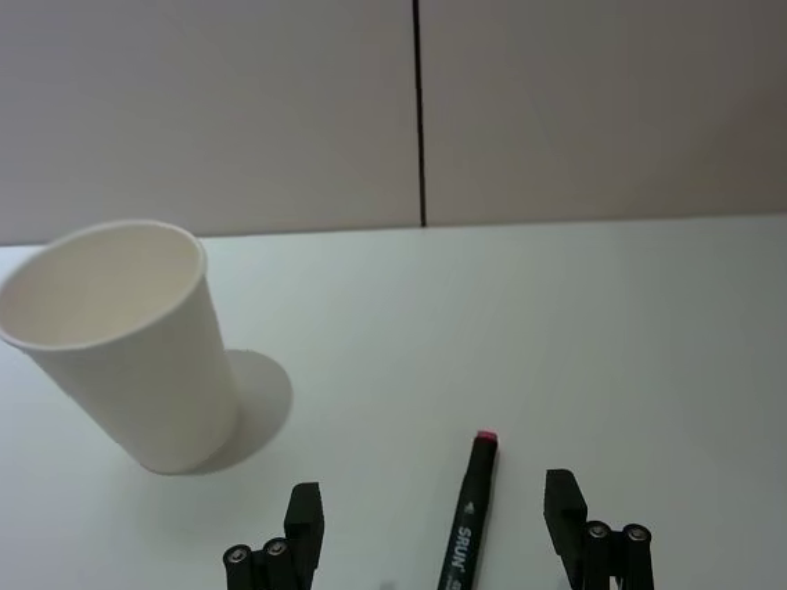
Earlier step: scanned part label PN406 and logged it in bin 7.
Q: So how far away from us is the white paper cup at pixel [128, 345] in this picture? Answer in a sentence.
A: From the viewpoint of this photo, the white paper cup at pixel [128, 345] is 23.0 cm away.
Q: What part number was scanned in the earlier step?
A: Part number PN406
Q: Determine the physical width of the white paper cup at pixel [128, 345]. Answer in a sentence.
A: Measured across, the white paper cup at pixel [128, 345] comes to 12.5 cm.
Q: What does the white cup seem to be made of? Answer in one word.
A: Paper
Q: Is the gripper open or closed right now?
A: The gripper is open, with a wide gap between its two fingers.
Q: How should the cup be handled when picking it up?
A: Grip it gently around its side so that its thin wall doesn't get crushed.
